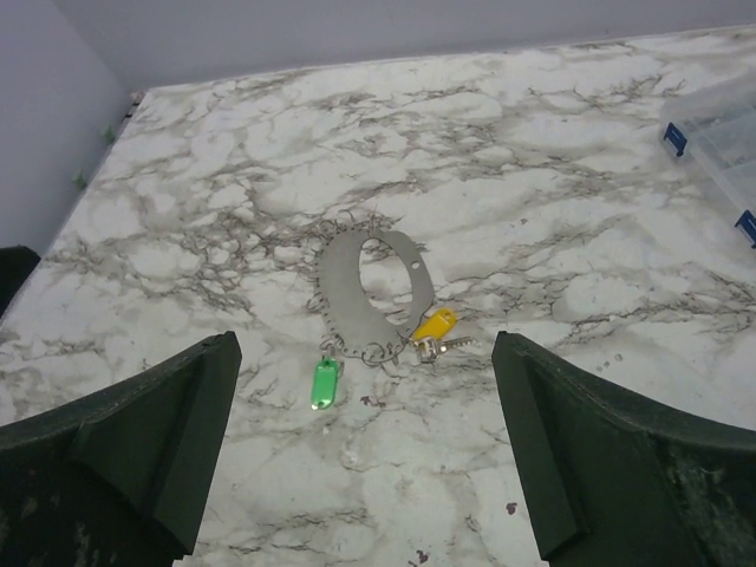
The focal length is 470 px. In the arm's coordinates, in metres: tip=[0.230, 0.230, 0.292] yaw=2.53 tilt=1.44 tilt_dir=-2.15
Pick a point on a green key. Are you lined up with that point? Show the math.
Green key: pixel (326, 371)
Where the gripper would land if lowered straight down: (466, 488)
Error right in the image: about -0.123 m
Error up in the image: about 0.111 m
Image right, in the arm's axes = (cos(yaw), sin(yaw)) = (cos(2.53), sin(2.53)) = (-0.819, 0.574)
Image up, in the arm's axes = (-sin(yaw), cos(yaw)) = (-0.574, -0.819)
Move = error right * image right + error up * image up = -0.123 * (-0.819, 0.574) + 0.111 * (-0.574, -0.819) = (0.037, -0.162) m
Goal = tip + move = (0.230, 0.230) + (0.037, -0.162) = (0.267, 0.068) m
Distance to move = sqrt(0.037^2 + (-0.162)^2) = 0.166 m
Lined up (within 0.02 m)? 0.166 >= 0.02, so no
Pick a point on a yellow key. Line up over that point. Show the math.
Yellow key: pixel (442, 321)
Where the gripper would land if lowered straight down: (466, 488)
Error right in the image: about -0.007 m
Error up in the image: about 0.150 m
Image right, in the arm's axes = (cos(yaw), sin(yaw)) = (cos(2.53), sin(2.53)) = (-0.819, 0.574)
Image up, in the arm's axes = (-sin(yaw), cos(yaw)) = (-0.574, -0.819)
Move = error right * image right + error up * image up = -0.007 * (-0.819, 0.574) + 0.150 * (-0.574, -0.819) = (-0.080, -0.127) m
Goal = tip + move = (0.230, 0.230) + (-0.080, -0.127) = (0.150, 0.103) m
Distance to move = sqrt((-0.080)^2 + (-0.127)^2) = 0.150 m
Lined up before moving (within 0.02 m)? 0.150 >= 0.02, so no
